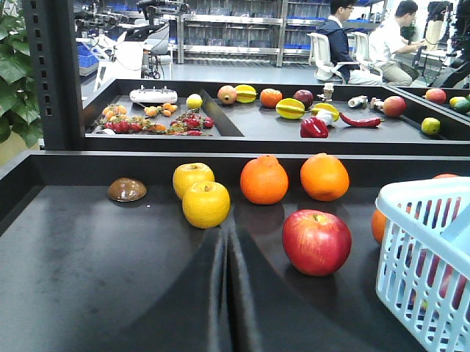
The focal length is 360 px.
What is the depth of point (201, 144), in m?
0.871
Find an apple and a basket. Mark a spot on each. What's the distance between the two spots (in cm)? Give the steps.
Apple: pixel (316, 235), depth ~ 50.0 cm
Basket: pixel (423, 274), depth ~ 39.8 cm
Difference across the image ~ 9.4 cm
Depth difference = 50.0 - 39.8 = 10.2 cm
Total distance = sqrt(difference across the image**2 + depth difference**2) = sqrt(9.4**2 + 10.2**2) = 13.9 cm
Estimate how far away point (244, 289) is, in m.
0.080
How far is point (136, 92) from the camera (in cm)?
135.1
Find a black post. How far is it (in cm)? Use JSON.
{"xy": [48, 17], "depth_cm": 67.9}
